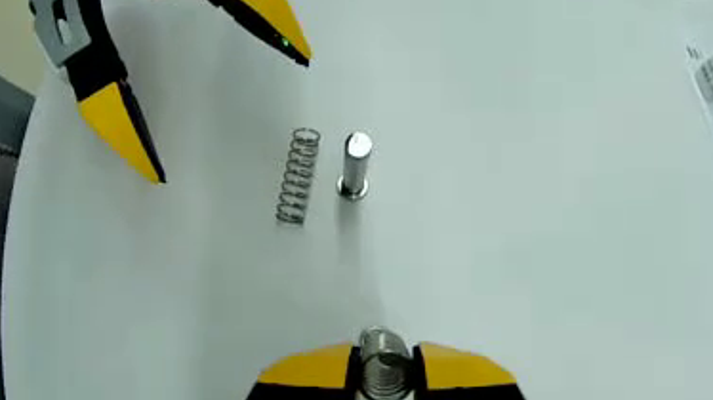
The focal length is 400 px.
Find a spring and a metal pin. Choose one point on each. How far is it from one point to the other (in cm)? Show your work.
Spring: at (305, 141), depth ≈ 22.4 cm
Metal pin: at (351, 185), depth ≈ 20.8 cm
Gap across the image ≈ 3.6 cm
Depth gap = 22.4 - 20.8 = 1.6 cm
Distance = √(gap across the image² + depth gap²) = √(3.6² + 1.6²) = 3.9 cm
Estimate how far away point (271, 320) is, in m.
0.189
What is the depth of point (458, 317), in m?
0.202
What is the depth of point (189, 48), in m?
0.245
